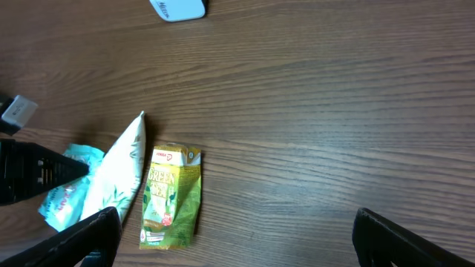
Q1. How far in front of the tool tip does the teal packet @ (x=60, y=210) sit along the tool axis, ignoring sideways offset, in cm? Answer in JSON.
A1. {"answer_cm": 20.3}

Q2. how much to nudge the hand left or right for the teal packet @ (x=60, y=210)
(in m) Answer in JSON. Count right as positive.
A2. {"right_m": -0.264}

